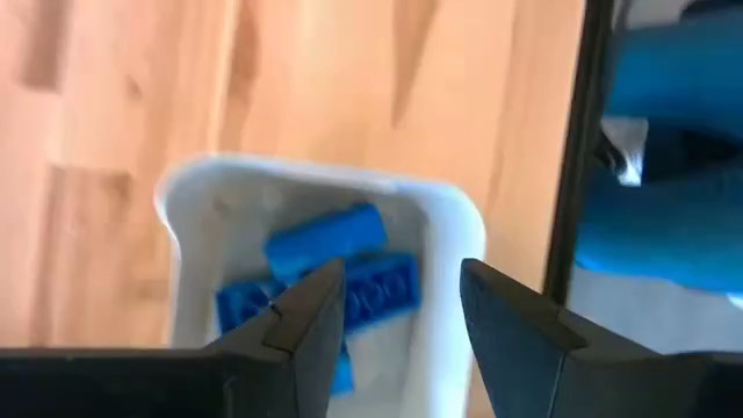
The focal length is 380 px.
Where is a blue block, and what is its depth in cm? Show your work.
Location: (341, 233)
Opposite edges: (269, 264), (381, 219)
Span in pixels = sqrt((381 - 269)**2 + (264 - 219)**2) = 121 px
Real span ~ 6.5 cm
Distance = focal length * real span / span in pixels = 380 * 6.5 / 121 = 20.4 cm
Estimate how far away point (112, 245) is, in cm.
22.9
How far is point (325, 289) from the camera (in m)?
0.083
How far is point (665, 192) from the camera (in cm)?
53.5
